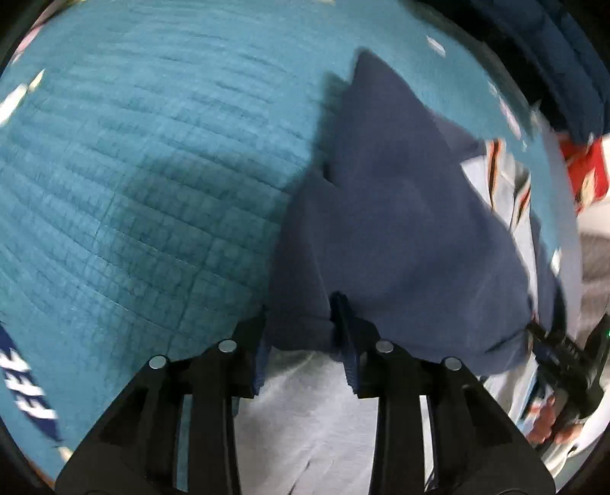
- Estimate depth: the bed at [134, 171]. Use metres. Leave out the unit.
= 0.091
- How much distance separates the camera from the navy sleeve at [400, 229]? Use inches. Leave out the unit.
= 5.3
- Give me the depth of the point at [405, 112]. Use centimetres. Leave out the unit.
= 13.7
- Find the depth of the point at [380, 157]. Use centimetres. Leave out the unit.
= 13.2
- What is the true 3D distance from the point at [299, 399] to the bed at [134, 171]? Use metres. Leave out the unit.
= 0.146
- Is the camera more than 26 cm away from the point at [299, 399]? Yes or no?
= no
